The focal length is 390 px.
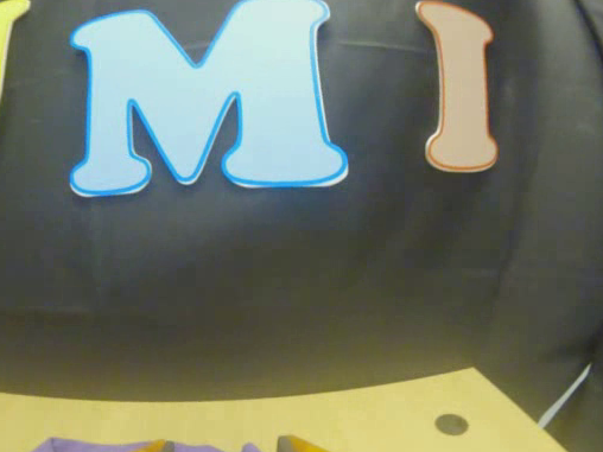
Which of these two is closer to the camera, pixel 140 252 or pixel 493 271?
pixel 140 252

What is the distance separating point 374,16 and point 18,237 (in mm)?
625

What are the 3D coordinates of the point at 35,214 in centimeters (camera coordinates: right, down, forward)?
(-35.3, -2.8, 42.3)

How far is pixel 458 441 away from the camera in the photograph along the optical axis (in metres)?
0.42

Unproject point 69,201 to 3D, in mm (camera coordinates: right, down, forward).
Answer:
(-298, -45, 430)

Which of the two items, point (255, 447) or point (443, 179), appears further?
point (443, 179)

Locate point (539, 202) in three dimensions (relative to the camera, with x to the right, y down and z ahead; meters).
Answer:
(0.414, -0.059, 0.564)

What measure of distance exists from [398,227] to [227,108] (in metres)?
0.28

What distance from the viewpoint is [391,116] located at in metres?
0.49

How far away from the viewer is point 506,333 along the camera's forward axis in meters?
0.59

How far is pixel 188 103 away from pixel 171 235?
0.19m

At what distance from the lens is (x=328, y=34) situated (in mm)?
463

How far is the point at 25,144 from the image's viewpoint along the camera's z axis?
412 mm

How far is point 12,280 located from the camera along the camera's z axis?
1.386 feet

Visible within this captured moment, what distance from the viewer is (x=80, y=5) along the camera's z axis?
401mm

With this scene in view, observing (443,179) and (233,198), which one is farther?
(443,179)

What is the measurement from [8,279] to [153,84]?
373 mm

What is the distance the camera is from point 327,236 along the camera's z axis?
0.49 meters

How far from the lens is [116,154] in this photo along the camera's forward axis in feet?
1.42

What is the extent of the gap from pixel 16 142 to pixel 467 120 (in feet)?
2.13

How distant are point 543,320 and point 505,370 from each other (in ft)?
0.41
